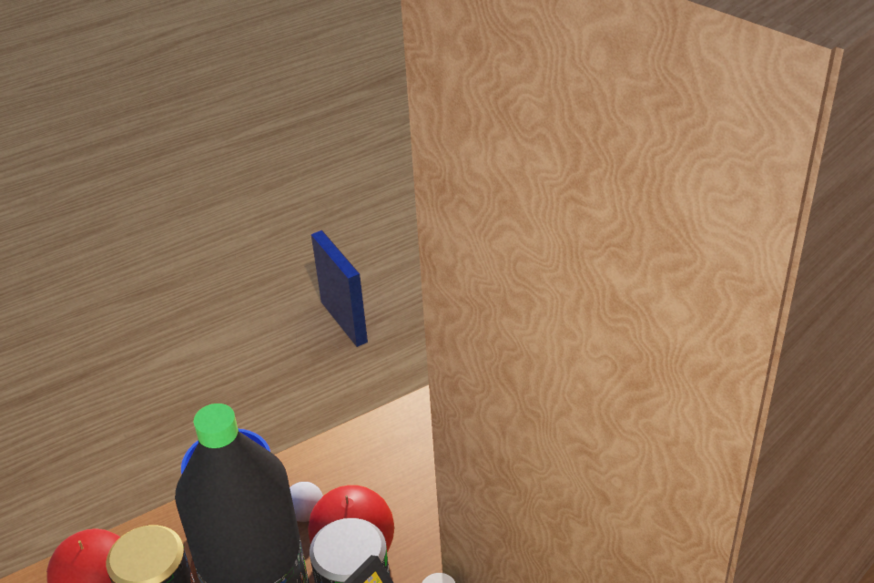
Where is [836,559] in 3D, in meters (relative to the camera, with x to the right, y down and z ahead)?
(0.330, 0.222, 0.943)

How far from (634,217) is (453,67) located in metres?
0.138

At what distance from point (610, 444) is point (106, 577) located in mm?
536

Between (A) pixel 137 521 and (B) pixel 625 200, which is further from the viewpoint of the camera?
(A) pixel 137 521

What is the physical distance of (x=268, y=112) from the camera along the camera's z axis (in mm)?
3544

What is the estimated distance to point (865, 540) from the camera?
100.2 cm

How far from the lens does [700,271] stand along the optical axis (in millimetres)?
600

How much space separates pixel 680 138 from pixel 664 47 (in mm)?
47

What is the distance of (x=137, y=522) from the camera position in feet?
3.807

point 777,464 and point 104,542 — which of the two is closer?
point 777,464

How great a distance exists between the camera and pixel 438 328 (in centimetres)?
81.6

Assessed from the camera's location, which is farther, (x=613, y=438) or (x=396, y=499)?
(x=396, y=499)

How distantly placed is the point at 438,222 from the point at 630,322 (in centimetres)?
15.5

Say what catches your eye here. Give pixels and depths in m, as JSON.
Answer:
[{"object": "bottle", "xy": [238, 506], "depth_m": 0.853}]

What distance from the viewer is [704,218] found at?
579 millimetres

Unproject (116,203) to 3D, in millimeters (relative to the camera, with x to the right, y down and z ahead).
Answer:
(-905, -248, 3213)

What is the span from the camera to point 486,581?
97.0cm

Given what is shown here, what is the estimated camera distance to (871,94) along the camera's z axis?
1.730 ft
